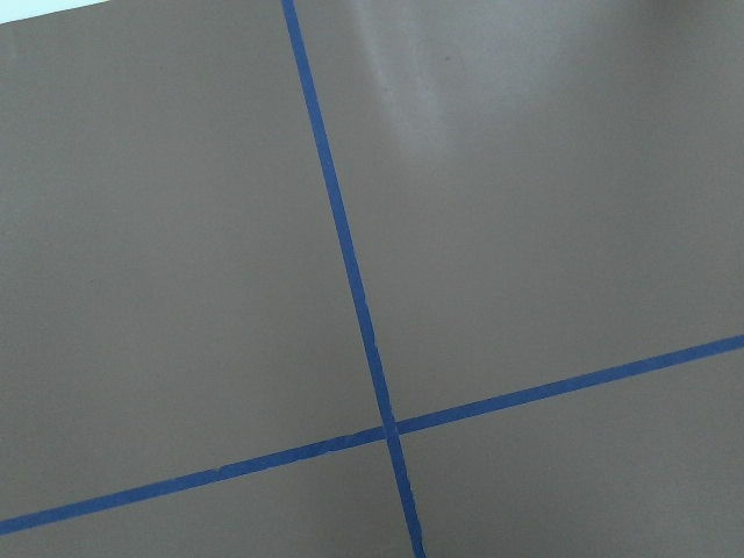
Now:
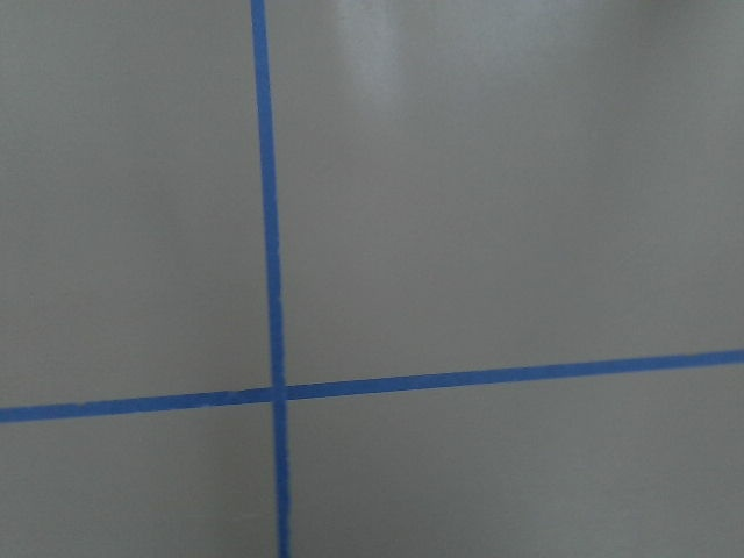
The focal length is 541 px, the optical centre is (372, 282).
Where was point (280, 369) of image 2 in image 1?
[388, 407]
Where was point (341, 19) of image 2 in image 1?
[383, 91]
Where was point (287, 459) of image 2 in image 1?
[410, 490]
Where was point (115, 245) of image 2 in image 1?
[225, 322]
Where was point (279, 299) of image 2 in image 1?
[375, 344]
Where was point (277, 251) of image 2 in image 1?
[366, 302]
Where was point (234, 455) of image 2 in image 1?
[361, 493]
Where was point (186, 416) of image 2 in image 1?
[312, 465]
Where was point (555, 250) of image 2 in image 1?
[614, 256]
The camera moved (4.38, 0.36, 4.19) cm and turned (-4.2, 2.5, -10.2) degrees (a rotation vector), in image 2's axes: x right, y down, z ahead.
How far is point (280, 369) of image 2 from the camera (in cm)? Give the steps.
Match in image 1: (388, 407)
Lens distortion: small
Corrected for the turn = (388, 407) rotated by (4.2, -2.5, 10.2) degrees = (346, 365)
Disparity in x = 346 - 280 = 66 px
Pixels from centre = 346 - 372 = -26 px
Depth = (focal length * move right - pixels from centre * move ahead) / disparity = (541 * 4.38 - (-26) * 4.19) / 66 = (2369.58 - (-108.94)) / 66 = 2478.52 / 66 = 37.6 cm
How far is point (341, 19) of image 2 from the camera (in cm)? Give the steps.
Match in image 1: (383, 91)
Lens distortion: small
Corrected for the turn = (383, 91) rotated by (4.2, -2.5, 10.2) degrees = (398, 49)
Disparity in x = 398 - 341 = 57 px
Pixels from centre = 398 - 372 = 26 px
Depth = (focal length * move right - pixels from centre * move ahead) / disparity = (541 * 4.38 - 26 * 4.19) / 57 = (2369.58 - 108.94) / 57 = 2260.64 / 57 = 39.7 cm
